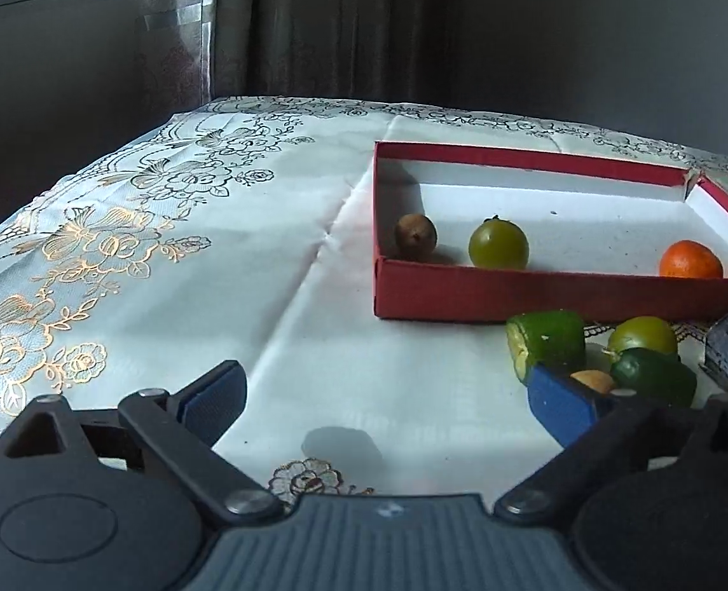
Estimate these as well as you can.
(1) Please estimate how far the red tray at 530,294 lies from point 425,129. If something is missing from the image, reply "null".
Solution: around 0.357 metres
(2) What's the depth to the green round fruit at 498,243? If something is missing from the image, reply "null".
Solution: around 0.250 metres
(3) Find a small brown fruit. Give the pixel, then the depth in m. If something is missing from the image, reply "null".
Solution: 416,237, 0.268 metres
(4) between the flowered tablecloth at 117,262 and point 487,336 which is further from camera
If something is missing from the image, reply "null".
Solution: the flowered tablecloth at 117,262
